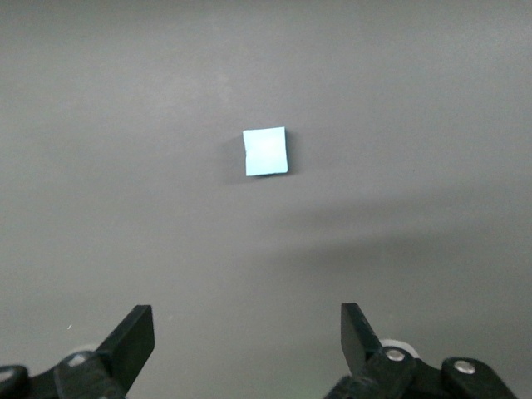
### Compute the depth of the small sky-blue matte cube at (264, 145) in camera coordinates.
46.0 cm.

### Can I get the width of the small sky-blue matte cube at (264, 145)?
Roughly 5.6 cm.

